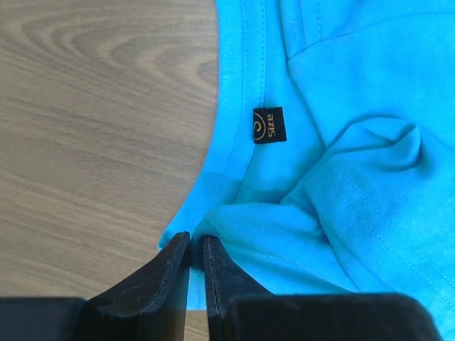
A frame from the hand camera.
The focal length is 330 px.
**Question:** How far apart sideways are the gripper tips and the small black cloth label at x=268, y=120, and in what direction in mm? Tell me briefly.
**Answer:** Probably 33 mm right.

**Question:** Advance the TCP 21 mm along its approach direction: would it remain short of the small black cloth label at x=268, y=120?
**Answer:** yes

